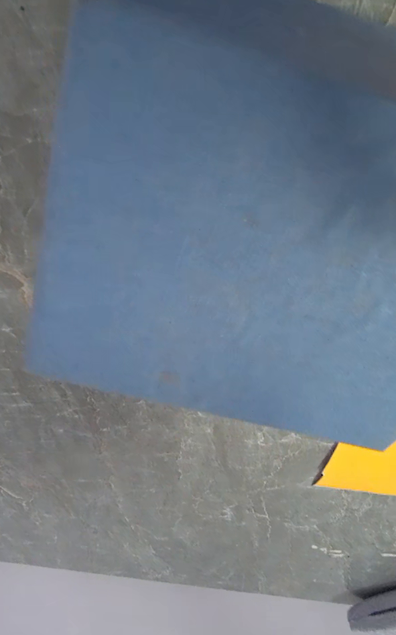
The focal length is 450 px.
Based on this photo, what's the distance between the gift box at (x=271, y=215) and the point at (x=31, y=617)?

about 64.9 centimetres

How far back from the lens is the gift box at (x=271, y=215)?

about 10.7 centimetres

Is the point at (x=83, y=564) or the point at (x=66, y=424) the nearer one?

the point at (x=66, y=424)

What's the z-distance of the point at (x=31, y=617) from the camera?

about 62.1 centimetres

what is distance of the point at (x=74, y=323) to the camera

about 14.8 centimetres

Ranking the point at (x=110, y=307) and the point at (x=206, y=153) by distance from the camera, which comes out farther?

the point at (x=110, y=307)

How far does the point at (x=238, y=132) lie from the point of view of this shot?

about 9.1 centimetres

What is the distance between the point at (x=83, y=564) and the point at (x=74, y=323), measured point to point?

about 52.4 centimetres

